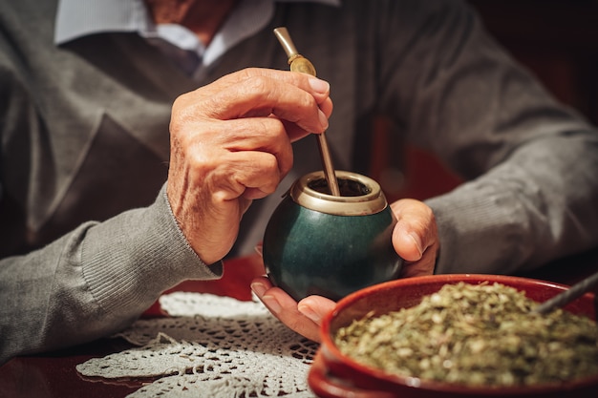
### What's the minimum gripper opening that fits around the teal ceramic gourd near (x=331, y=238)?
8.4 centimeters

